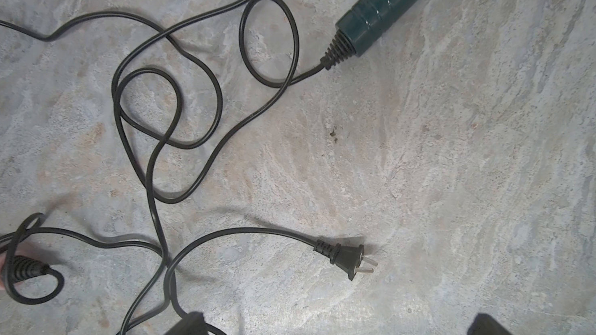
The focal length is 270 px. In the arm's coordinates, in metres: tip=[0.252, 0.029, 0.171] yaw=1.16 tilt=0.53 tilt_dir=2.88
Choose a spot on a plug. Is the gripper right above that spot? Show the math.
Plug: pixel (347, 257)
Spot straight below the gripper: (352, 239)
Offset right in the image ≈ -0.005 m
Offset up in the image ≈ -0.013 m
Image right, in the arm's axes = (cos(yaw), sin(yaw)) = (cos(1.16), sin(1.16)) = (0.399, 0.917)
Image up, in the arm's axes = (-sin(yaw), cos(yaw)) = (-0.917, 0.399)
Move = offset right × image right + offset up × image up = -0.005 × (0.399, 0.917) + (-0.013) × (-0.917, 0.399) = (0.010, -0.010) m
New position = tip + move = (0.252, 0.029) + (0.010, -0.010) = (0.262, 0.019) m
Length of the move = √(0.010² + (-0.010)²) = 0.014 m
Lined up (within 0.02 m)? 0.014 < 0.02, so yes
